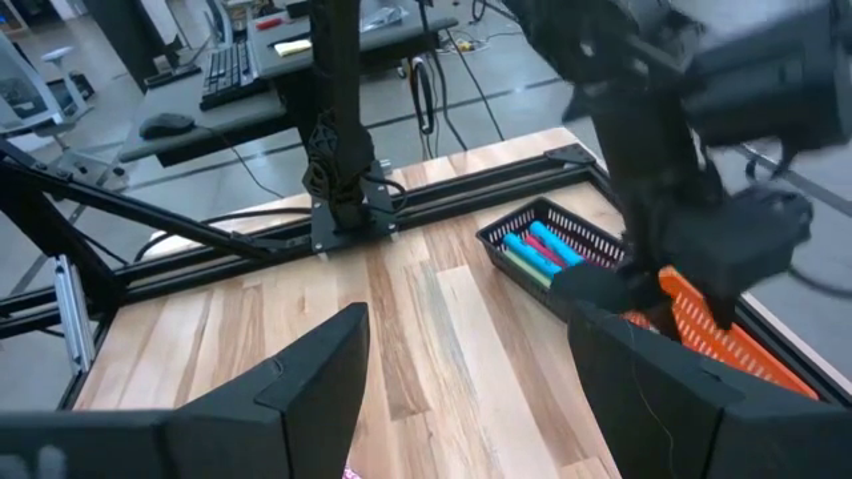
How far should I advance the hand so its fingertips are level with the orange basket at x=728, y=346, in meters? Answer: 0.227m
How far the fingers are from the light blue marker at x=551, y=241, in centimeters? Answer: 44.0cm
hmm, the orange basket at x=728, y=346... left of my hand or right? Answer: right
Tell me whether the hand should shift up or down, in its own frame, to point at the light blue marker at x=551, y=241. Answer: down
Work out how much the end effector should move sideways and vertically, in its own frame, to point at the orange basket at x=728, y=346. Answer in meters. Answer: 0.257m right, 0.165m down
